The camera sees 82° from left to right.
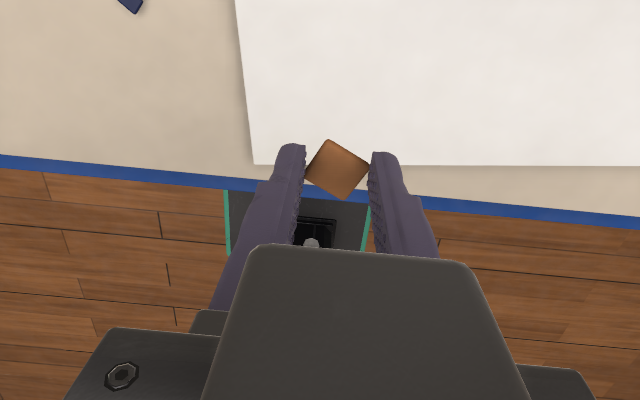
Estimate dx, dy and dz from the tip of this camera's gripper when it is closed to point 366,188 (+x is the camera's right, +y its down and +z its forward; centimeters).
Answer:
(3.9, 0.4, 20.6)

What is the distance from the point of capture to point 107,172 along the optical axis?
421 mm

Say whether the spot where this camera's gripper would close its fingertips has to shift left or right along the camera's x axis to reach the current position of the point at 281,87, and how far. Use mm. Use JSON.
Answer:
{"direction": "left", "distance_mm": 40}

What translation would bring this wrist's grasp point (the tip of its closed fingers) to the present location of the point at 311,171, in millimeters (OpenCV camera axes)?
(-12, 3, -1)

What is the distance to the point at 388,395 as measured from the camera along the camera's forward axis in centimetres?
3.3

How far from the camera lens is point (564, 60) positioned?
0.29m

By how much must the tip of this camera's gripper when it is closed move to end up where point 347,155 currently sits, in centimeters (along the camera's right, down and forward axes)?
(0.4, -0.3, -0.6)

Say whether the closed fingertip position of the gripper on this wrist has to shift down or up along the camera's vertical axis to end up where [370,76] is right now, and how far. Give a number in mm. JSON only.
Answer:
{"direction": "up", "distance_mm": 86}

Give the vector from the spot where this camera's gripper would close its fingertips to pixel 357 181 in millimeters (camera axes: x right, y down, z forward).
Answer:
(9, 8, 1)

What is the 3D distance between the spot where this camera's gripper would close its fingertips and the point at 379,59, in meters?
0.17

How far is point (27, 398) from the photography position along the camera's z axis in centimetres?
195.5

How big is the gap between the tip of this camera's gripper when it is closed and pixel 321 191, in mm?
257

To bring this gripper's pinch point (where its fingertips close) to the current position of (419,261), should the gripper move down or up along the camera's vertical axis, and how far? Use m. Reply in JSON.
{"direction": "down", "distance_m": 0.024}

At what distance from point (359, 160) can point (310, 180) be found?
24 mm

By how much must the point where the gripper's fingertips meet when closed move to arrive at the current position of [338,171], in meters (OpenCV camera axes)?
(0.000, 0.003, -0.002)

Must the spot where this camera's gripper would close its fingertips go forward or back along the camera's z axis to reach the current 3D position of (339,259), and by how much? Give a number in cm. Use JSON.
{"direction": "back", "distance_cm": 11.9}

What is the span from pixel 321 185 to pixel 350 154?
0.02 metres

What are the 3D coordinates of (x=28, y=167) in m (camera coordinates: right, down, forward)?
(-0.331, -0.037, 0.422)

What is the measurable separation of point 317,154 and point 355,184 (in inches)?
0.88

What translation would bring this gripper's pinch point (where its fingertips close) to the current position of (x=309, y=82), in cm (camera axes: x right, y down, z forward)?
(-1.7, -8.2, 14.2)
